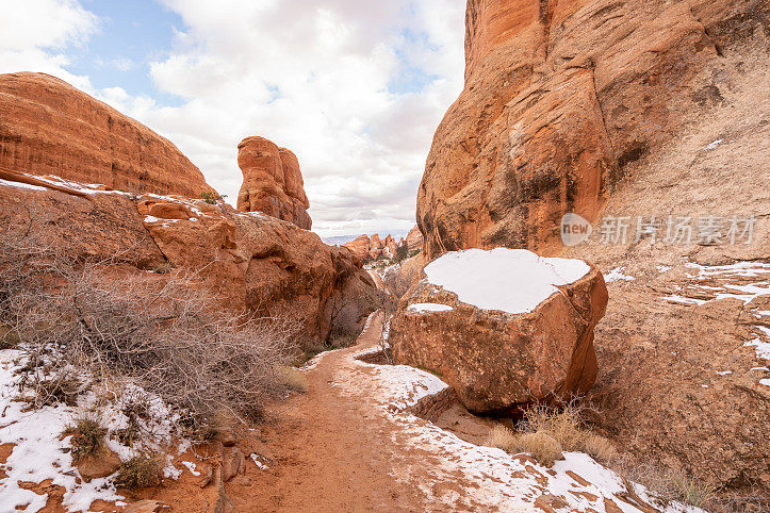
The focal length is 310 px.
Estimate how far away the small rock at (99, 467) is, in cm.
251.0
